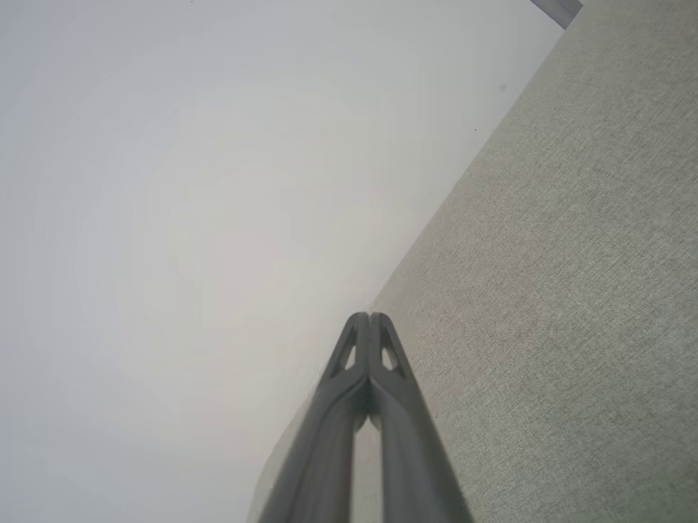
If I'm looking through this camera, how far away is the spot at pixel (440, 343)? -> about 10.6 inches
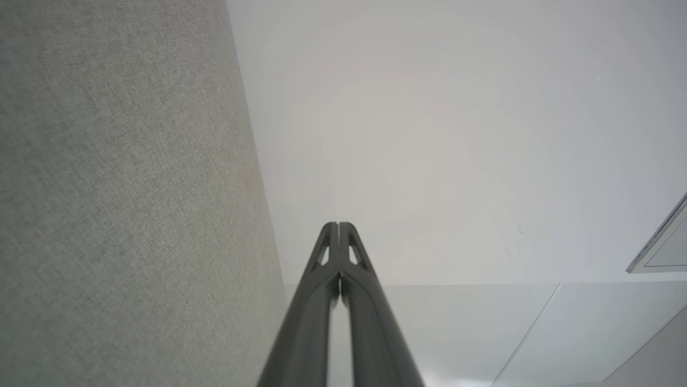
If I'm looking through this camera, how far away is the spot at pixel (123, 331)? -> about 6.2 inches
